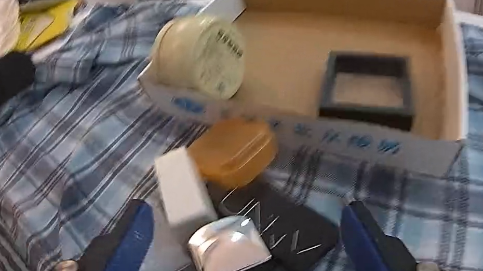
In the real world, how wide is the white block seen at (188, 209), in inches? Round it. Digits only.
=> 1
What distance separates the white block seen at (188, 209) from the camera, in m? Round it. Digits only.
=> 0.15
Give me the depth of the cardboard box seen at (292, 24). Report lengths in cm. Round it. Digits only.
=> 33
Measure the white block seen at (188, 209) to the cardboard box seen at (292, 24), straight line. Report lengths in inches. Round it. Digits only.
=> 10
